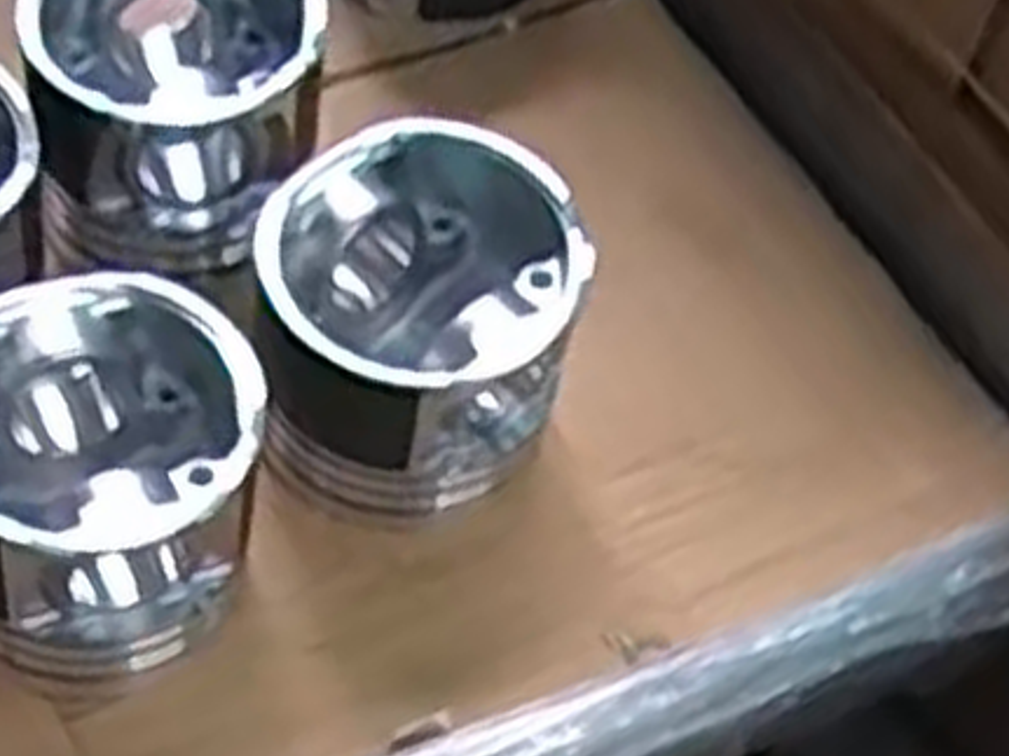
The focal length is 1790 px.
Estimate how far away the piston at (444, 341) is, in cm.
64.8
